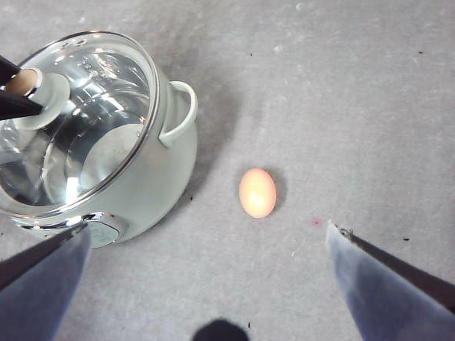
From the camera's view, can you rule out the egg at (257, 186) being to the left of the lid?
yes
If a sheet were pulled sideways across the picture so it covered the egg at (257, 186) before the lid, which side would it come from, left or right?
right
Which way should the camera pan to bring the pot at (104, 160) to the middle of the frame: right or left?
left
